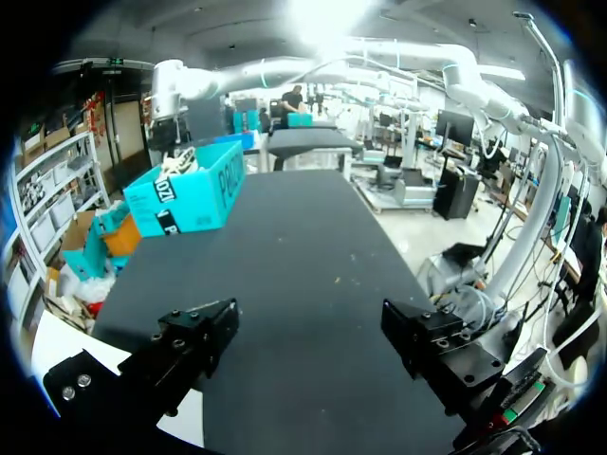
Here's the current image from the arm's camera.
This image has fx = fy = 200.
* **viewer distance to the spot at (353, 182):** 2.53 meters.
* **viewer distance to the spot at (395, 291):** 0.32 meters.
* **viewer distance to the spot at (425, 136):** 2.09 meters.
